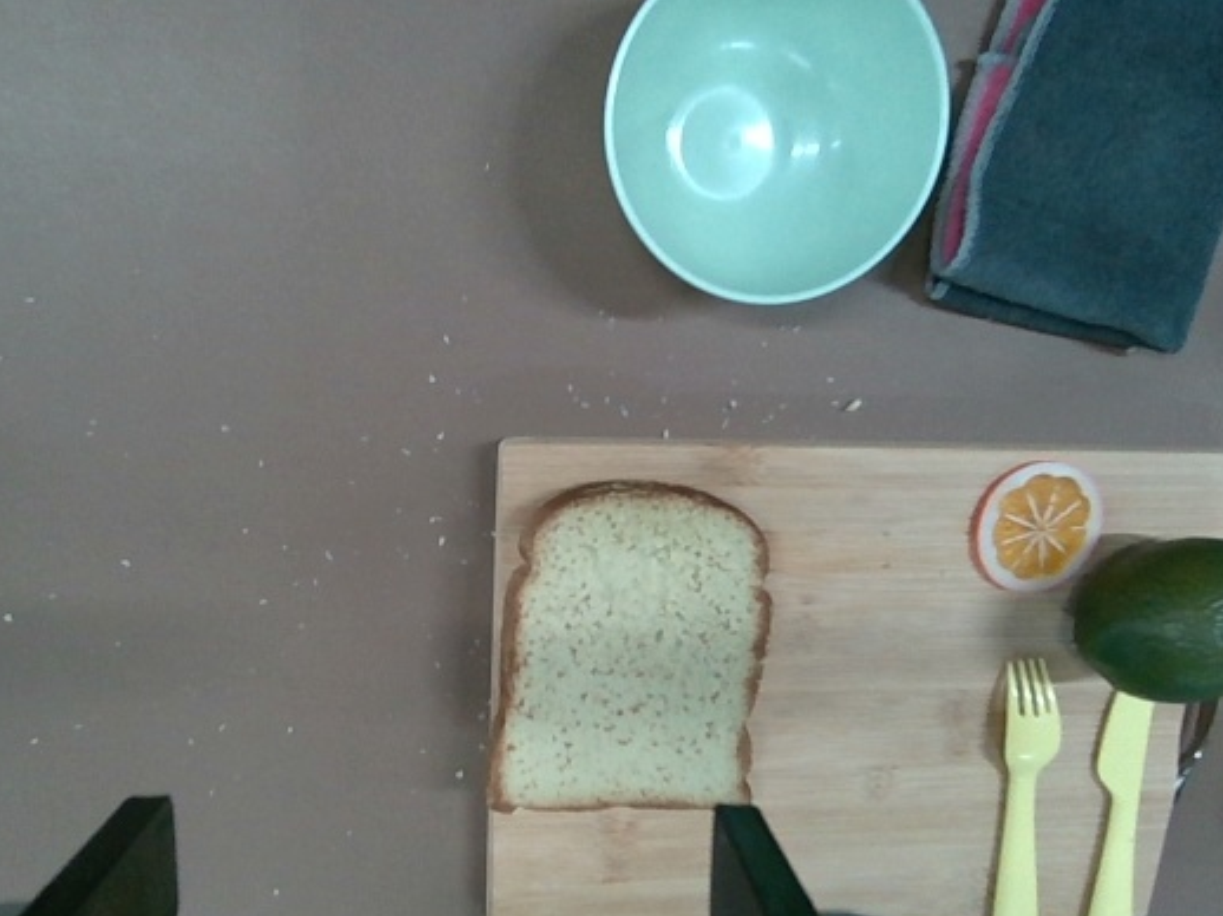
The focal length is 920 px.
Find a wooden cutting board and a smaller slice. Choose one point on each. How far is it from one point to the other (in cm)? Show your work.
Wooden cutting board: at (879, 702), depth ≈ 40.6 cm
Smaller slice: at (1037, 522), depth ≈ 38.7 cm
Offset in the image plane ≈ 10.1 cm
Depth offset = 40.6 - 38.7 = 1.9 cm
Straight-line distance = √(offset in the image plane² + depth offset²) = √(10.1² + 1.9²) = 10.3 cm
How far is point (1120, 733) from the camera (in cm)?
41.6
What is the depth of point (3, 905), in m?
0.409
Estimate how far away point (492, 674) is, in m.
0.398
